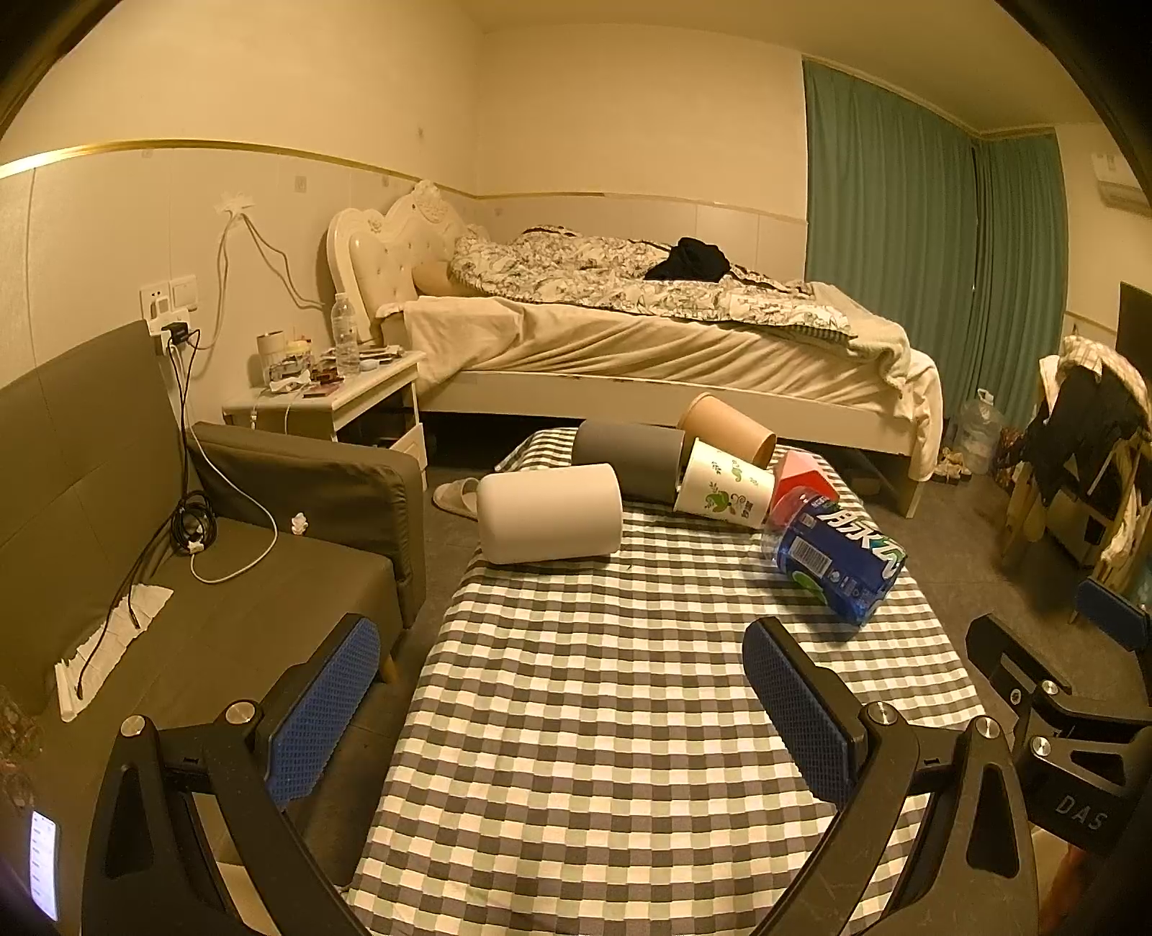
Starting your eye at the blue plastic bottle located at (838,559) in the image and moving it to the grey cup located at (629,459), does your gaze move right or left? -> Left.
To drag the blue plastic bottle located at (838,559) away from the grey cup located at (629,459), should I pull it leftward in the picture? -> No.
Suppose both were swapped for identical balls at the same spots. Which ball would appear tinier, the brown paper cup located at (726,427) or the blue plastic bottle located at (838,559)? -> The brown paper cup.
